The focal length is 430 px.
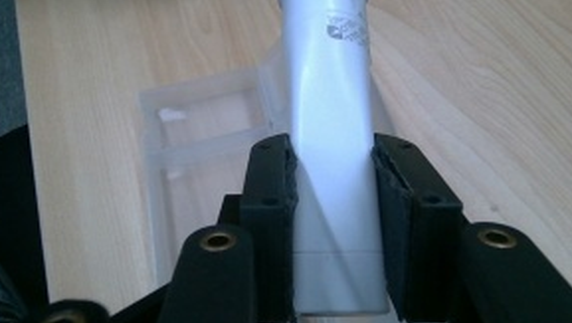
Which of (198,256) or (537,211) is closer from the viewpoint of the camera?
(198,256)

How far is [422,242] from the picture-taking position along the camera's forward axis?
75 mm

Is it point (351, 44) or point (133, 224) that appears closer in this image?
point (351, 44)

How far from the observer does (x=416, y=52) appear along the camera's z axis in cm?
27.6

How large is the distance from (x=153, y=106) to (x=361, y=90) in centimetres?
19.1

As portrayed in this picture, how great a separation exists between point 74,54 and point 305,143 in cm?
25.3

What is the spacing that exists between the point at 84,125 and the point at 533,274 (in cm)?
26.3

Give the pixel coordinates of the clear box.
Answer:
(196, 161)

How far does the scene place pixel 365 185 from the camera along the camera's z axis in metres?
0.094

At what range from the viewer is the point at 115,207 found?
24.3cm

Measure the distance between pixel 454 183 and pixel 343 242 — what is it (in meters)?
0.168

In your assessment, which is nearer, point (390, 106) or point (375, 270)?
point (375, 270)

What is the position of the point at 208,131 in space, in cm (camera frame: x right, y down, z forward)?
(-4.6, -1.8, 26.0)

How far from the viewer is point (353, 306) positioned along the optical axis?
86mm

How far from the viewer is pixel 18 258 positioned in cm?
30.4

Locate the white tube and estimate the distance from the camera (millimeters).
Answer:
(331, 111), 103 millimeters

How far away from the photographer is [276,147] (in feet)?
0.313

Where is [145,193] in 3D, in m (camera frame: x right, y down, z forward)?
(-0.079, 0.018, 0.245)

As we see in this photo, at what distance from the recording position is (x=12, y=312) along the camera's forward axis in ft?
0.870
